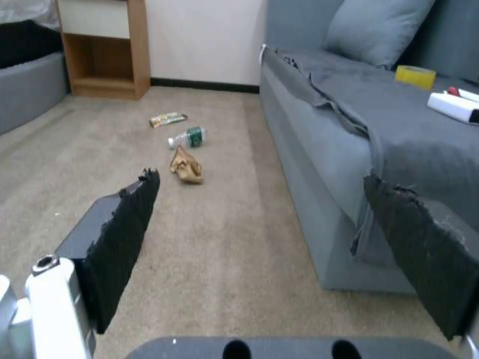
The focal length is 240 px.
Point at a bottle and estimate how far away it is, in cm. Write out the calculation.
Pixel: (193, 136)
Opposite edges: (168, 140), (205, 135)
Apparent size = √((205 - 168)² + (140 - 135)²) = 37 px
Physical size ≈ 16.6 cm
Depth = focal length × physical size / apparent size = 240 × 16.6 / 37 = 107.7 cm
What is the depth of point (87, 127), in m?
1.17
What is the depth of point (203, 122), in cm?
134.5
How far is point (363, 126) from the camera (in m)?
0.46
